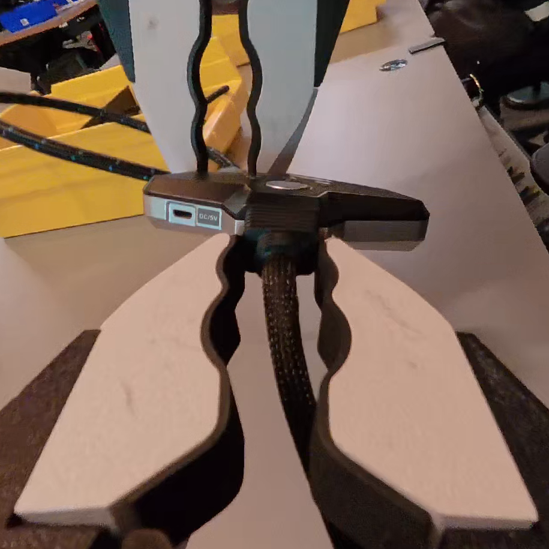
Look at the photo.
Depth to the black HDMI switch at pixel (x=374, y=210), please. No need to be exact. Answer in a sentence.
Answer:
The z-distance from the camera to the black HDMI switch at pixel (x=374, y=210) is 16 centimeters.
How much further away from here is the surface at (x=51, y=35) than the surface at (x=115, y=190)? No need to be exact. Answer in a sentence.
Answer:
The distance from the camera to the surface at (x=51, y=35) minus the distance to the surface at (x=115, y=190) comes out to 286 centimeters.
What's the camera's distance to the surface at (x=395, y=169)? No need to be exact. Answer in a sentence.
Answer:
The range from the camera to the surface at (x=395, y=169) is 43 centimeters.
how far away is the surface at (x=513, y=129) from the camera in this shot
No need to be exact. Answer in a sentence.
Answer:
The distance between the lens and the surface at (x=513, y=129) is 164 centimeters.
Order the surface at (x=364, y=441) and the surface at (x=468, y=25) by distance to the camera: which is closest? Answer in a sentence.
Answer:
For the surface at (x=364, y=441) versus the surface at (x=468, y=25), closer to the camera is the surface at (x=364, y=441).
The surface at (x=329, y=390) — depth? No need to be exact. Answer in a sentence.
Answer:
The photo places the surface at (x=329, y=390) at a depth of 8 centimeters.
